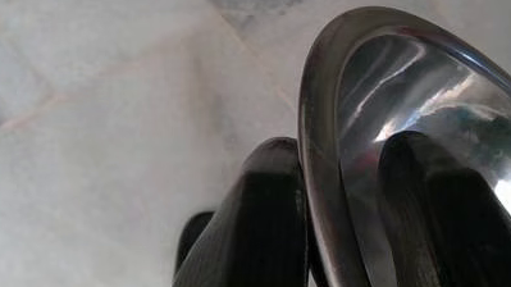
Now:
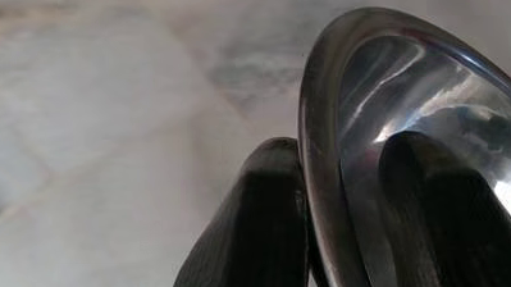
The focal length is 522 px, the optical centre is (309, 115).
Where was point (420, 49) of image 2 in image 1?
on the gripper
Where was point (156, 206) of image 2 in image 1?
[156, 122]
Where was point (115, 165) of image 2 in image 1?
[115, 81]
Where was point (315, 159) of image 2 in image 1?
on the gripper
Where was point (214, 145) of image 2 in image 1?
[213, 63]
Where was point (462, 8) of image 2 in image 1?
out of view
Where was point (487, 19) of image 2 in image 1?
out of view
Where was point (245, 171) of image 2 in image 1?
on the gripper
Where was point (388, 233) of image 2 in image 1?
on the gripper
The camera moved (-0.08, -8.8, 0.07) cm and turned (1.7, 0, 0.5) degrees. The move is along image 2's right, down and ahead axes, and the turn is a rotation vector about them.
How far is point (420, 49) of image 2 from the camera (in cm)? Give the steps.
In image 1: it moves with the camera, so can't triangulate
Estimated depth ≈ 16.1 cm
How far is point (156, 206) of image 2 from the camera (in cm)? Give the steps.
In image 1: (156, 122)
Lens distortion: small
Without the rotation = (156, 122) rotated by (-1.7, 0, -0.5) degrees = (156, 139)
Shift in y = 139 - 206 = -67 px
Pixels from centre = 139 - 115 = 24 px
Depth = (focal length * move down - pixels from centre * move ahead) / shift = (522 * (-8.8) - 24 * 0.07) / (-67) = (-4593.6 - 1.68) / (-67) = -4595.28 / (-67) = 68.6 cm
